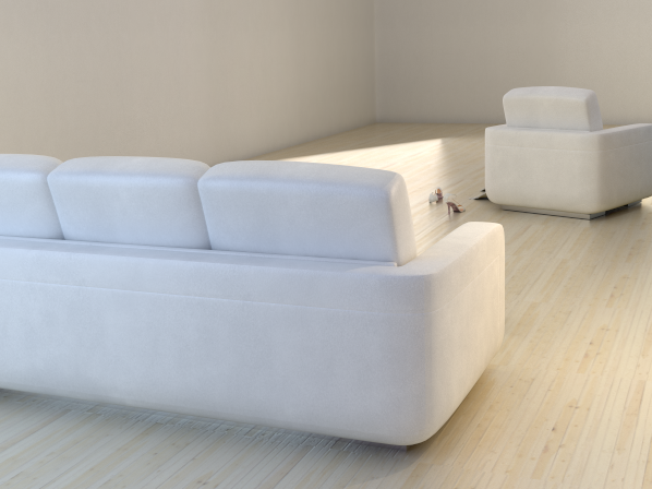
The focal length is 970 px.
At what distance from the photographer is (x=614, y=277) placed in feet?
16.0

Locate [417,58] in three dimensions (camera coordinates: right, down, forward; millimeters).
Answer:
(1254, -2562, 13212)

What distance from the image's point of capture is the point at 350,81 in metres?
12.6

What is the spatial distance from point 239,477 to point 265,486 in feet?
0.32

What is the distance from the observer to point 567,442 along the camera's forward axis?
2982mm

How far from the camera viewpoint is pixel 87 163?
126 inches

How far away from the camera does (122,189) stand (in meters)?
3.10

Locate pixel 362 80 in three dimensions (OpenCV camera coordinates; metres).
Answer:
(0.50, -2.23, 13.01)

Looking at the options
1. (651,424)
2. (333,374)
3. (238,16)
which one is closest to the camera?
(333,374)

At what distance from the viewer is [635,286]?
4709 millimetres

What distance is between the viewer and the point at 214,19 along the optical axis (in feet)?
30.1

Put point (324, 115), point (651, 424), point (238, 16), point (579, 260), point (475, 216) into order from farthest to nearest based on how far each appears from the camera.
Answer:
point (324, 115)
point (238, 16)
point (475, 216)
point (579, 260)
point (651, 424)

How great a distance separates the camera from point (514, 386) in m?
3.45

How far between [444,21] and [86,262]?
10580mm

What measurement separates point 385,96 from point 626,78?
128 inches

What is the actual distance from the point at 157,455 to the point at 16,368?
692 millimetres

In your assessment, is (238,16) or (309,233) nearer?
(309,233)

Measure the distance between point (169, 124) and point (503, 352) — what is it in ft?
17.6

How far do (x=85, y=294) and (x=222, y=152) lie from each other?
6.43 metres

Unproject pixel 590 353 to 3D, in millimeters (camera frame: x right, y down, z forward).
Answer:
(1022, 418, 3778)

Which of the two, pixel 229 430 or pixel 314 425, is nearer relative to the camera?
pixel 314 425

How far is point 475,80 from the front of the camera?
511 inches

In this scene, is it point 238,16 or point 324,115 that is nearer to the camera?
point 238,16
